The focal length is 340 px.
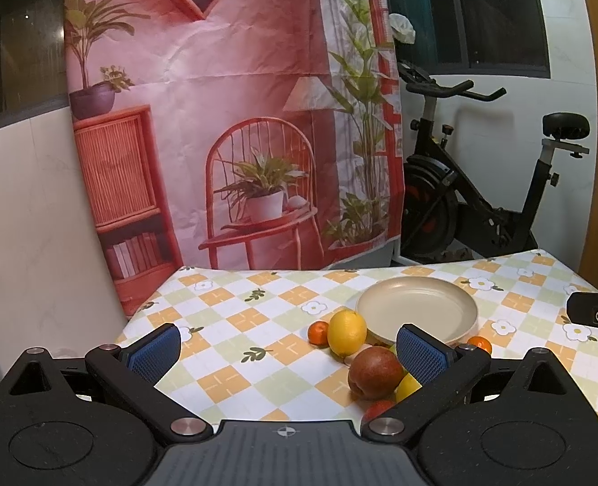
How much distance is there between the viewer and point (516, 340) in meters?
0.413

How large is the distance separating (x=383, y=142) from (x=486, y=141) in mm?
571

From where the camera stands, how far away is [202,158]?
3.019 ft

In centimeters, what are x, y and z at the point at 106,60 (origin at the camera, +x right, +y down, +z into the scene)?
(-49.1, -47.6, 67.1)

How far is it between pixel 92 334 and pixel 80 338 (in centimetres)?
5.5

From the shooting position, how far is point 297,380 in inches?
16.26

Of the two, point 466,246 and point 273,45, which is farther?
point 466,246

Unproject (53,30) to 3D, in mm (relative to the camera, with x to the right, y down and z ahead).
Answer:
(-874, -776, 782)

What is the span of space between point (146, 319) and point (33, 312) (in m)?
0.794

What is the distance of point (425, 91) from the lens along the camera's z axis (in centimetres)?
114.7

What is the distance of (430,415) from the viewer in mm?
63

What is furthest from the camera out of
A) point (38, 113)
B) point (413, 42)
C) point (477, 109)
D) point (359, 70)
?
point (413, 42)

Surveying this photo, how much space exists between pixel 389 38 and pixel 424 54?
0.611 metres

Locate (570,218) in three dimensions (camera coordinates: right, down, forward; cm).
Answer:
(124.0, -11.5, 116.0)

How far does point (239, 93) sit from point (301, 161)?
32.2 centimetres

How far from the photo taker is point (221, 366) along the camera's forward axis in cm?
44.6

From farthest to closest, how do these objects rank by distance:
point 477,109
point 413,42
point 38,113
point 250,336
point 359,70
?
1. point 413,42
2. point 477,109
3. point 359,70
4. point 38,113
5. point 250,336

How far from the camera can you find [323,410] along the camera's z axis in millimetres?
362

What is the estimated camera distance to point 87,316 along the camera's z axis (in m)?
1.068

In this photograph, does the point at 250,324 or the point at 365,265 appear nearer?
the point at 250,324

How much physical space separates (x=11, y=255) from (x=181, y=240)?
0.657m

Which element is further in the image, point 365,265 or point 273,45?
point 365,265

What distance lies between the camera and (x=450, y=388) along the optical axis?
72mm
